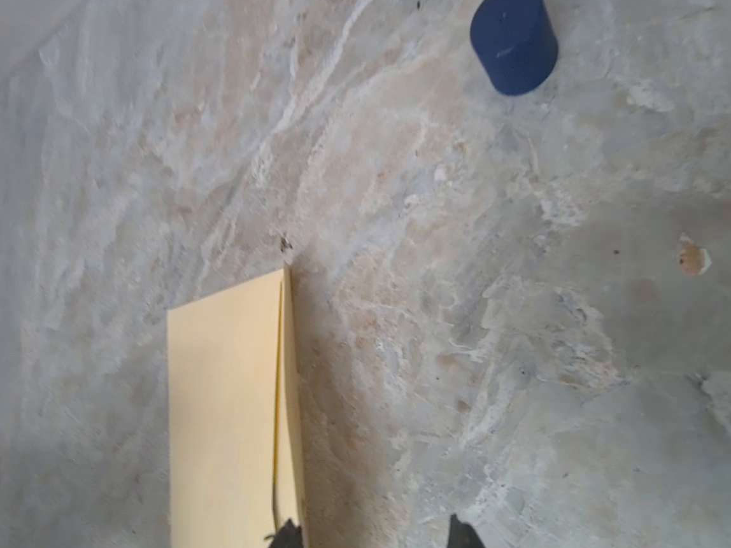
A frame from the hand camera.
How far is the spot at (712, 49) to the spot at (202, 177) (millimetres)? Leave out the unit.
262

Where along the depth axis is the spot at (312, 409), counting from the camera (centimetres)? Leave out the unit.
20.4

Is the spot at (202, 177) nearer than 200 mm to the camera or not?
no

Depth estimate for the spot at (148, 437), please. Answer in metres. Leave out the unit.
0.280

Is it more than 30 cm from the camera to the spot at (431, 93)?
no

